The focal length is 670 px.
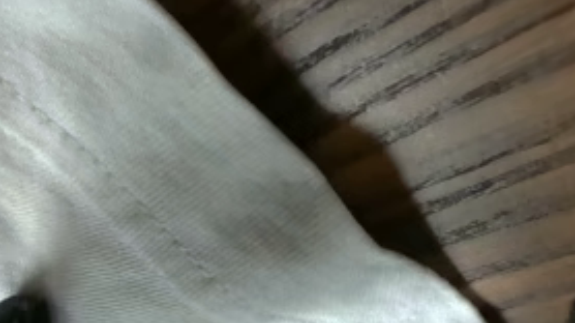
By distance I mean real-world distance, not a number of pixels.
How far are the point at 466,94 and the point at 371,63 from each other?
0.035 feet

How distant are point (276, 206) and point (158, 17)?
0.090ft

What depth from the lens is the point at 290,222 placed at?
0.083 m

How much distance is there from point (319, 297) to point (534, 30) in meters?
0.045

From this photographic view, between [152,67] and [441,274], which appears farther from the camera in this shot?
[441,274]

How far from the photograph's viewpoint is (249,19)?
0.070 m

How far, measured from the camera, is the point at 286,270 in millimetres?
87

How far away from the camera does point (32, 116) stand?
7.5cm

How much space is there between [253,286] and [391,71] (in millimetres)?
35

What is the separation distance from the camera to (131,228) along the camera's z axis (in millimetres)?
83

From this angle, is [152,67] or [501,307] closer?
[152,67]

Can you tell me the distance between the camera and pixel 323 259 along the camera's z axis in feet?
0.284

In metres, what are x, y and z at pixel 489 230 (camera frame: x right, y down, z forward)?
(0.026, 0.009, 0.086)

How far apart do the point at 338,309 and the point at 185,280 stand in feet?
0.068

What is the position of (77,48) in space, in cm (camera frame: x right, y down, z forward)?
(-2.1, -1.2, 6.9)

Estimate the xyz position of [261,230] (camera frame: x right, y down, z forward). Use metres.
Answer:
(-0.003, 0.008, 0.083)

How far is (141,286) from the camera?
90 millimetres

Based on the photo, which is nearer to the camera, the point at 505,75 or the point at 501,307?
the point at 505,75

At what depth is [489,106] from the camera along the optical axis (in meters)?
0.072

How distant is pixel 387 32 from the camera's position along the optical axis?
0.067m

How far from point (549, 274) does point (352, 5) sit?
4.9 centimetres
